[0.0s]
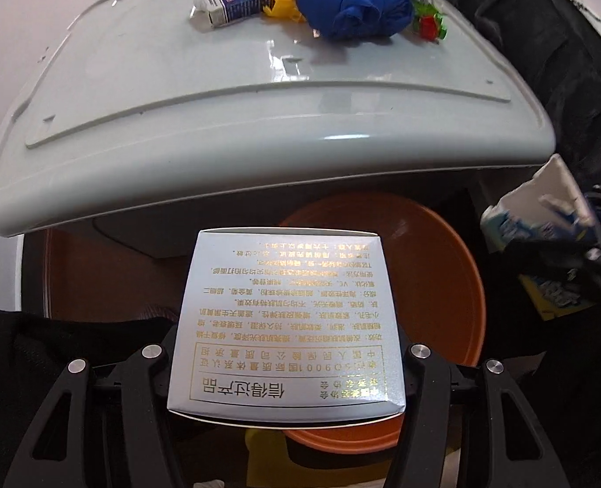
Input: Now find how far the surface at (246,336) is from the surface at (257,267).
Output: 2.1 centimetres
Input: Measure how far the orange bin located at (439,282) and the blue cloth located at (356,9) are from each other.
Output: 27.7 centimetres
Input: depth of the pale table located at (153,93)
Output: 15.5 centimetres
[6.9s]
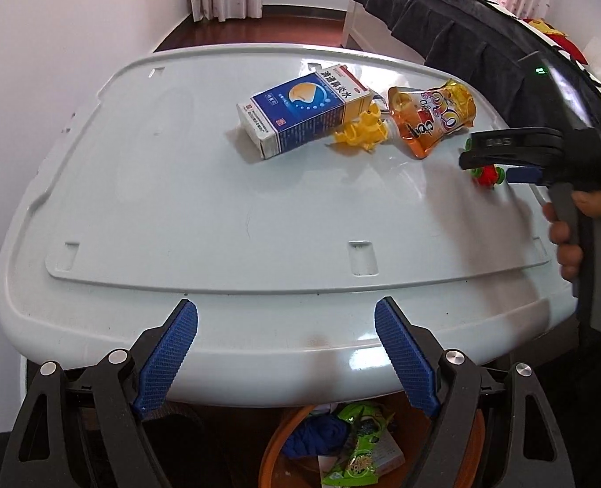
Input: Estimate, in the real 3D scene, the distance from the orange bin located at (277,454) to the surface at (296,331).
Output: 13.3 centimetres
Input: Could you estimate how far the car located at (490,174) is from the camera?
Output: 23.4 centimetres
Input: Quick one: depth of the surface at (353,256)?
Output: 18.5 centimetres
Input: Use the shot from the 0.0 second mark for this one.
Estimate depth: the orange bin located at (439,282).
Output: 27.6 centimetres
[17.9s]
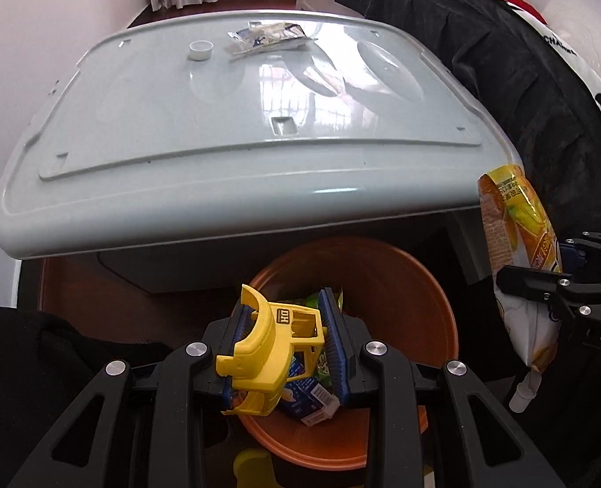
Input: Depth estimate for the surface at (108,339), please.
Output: 44.7 centimetres
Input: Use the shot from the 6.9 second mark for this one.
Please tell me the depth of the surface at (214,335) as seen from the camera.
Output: 14.9 centimetres
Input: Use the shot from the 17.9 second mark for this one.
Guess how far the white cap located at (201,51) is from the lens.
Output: 26.4 centimetres
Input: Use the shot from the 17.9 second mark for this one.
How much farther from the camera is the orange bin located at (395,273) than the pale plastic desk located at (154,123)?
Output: 8.9 centimetres
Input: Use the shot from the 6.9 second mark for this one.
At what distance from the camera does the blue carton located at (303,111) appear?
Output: 20.8 centimetres
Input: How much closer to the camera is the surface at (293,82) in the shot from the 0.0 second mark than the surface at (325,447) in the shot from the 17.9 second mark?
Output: 5.9 centimetres
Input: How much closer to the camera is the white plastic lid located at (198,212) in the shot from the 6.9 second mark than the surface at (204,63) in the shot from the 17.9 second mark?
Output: 7.7 centimetres
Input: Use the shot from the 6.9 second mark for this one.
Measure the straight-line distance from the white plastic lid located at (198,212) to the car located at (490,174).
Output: 29.1 centimetres
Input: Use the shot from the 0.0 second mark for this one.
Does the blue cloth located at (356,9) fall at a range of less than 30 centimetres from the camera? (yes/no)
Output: Yes
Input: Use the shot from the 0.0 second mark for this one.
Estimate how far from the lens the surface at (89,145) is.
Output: 13.8 centimetres
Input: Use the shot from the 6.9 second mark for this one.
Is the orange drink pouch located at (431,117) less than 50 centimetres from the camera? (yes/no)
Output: Yes
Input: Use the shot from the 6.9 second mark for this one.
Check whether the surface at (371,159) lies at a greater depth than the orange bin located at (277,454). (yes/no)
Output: Yes
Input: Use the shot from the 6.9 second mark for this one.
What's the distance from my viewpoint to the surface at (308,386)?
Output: 13.8 centimetres
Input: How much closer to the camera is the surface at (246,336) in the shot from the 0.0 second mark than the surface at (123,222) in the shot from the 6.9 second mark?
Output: 11.1 centimetres
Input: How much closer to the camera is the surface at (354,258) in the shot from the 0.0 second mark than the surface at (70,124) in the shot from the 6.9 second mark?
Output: 13.8 centimetres
